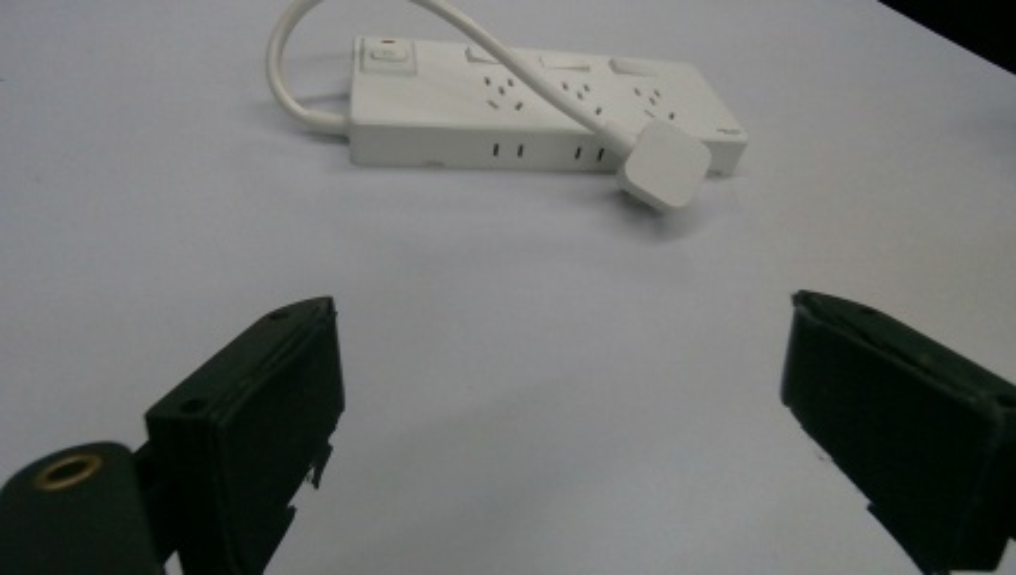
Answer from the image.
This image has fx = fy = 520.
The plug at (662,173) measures 3 cm across.
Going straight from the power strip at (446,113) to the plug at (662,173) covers 11 cm.
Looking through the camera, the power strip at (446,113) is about 25 cm away.
